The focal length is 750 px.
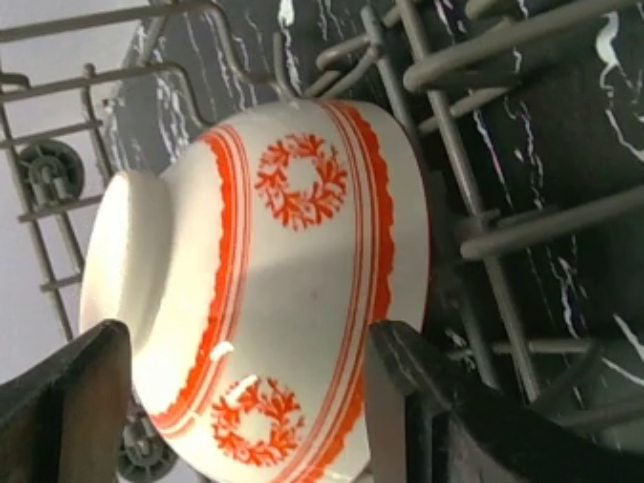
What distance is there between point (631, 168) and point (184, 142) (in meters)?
0.286

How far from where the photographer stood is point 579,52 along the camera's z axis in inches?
5.71

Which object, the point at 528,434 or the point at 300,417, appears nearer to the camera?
the point at 528,434

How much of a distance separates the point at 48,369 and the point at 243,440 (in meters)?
0.069

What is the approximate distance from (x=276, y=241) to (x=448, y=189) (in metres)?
0.051

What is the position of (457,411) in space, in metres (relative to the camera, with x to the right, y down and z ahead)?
(0.017, 0.022, 0.096)

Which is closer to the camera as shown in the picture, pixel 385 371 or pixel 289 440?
pixel 385 371

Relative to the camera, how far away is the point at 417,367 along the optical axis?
116 millimetres

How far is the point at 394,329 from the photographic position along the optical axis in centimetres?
13.7

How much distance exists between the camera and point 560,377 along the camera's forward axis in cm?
17.3

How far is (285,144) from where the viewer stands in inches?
6.84

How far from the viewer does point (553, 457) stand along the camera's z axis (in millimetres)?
80

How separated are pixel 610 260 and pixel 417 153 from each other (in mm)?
49

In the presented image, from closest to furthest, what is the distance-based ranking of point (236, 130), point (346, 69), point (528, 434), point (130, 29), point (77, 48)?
1. point (528, 434)
2. point (236, 130)
3. point (346, 69)
4. point (130, 29)
5. point (77, 48)

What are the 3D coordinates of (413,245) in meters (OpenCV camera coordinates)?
(0.020, 0.001, 0.163)

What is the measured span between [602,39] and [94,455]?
116 millimetres

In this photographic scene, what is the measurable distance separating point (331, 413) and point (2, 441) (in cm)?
9.1

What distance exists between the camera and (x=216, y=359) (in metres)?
0.165

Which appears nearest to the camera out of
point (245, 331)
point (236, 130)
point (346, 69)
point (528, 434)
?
point (528, 434)

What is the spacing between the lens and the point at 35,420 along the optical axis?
0.092 m

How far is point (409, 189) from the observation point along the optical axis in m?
0.168

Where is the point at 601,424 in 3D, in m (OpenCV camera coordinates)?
(0.060, 0.039, 0.163)

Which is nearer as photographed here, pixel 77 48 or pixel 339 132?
pixel 339 132
